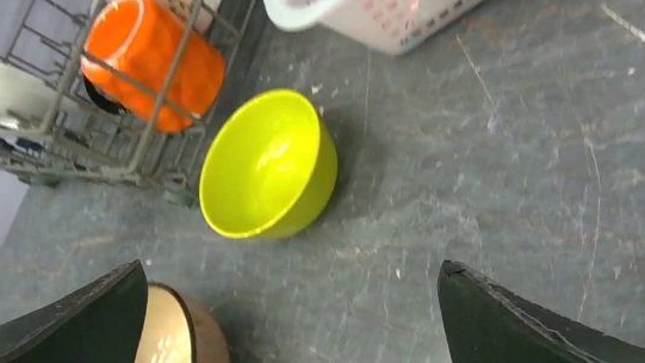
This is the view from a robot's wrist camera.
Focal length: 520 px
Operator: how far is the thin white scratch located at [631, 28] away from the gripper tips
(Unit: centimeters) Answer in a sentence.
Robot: Right now, the thin white scratch located at [631, 28] is 26.0 cm from the gripper tips.
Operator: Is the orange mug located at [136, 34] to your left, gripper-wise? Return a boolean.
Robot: True
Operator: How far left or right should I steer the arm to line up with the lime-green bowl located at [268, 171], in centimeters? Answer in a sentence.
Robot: The side-to-side move that centers the gripper on the lime-green bowl located at [268, 171] is 2.1 cm left.
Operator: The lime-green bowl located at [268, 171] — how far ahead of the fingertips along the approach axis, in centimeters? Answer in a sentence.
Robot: To be level with the lime-green bowl located at [268, 171], the gripper must still advance 20.6 cm.
